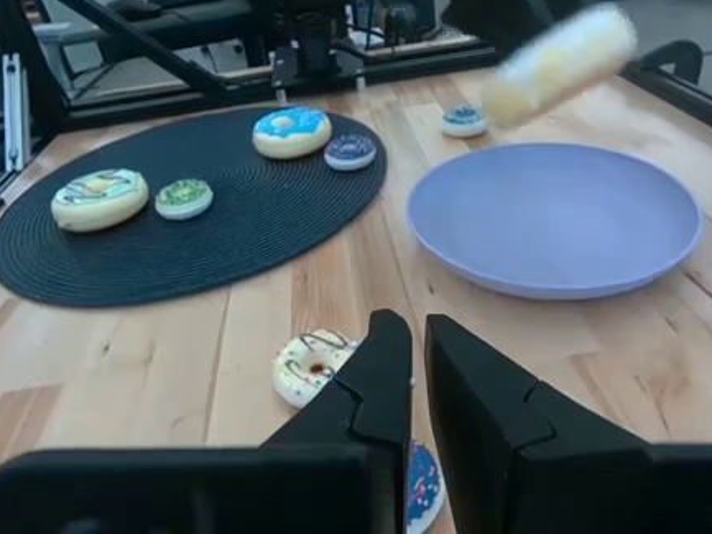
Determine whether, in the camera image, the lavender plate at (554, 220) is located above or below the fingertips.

Above

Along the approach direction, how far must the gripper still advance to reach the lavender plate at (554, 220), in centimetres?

27.9 cm

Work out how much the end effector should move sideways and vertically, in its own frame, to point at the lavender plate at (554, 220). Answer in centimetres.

Right by 12.9 cm, down by 6.6 cm

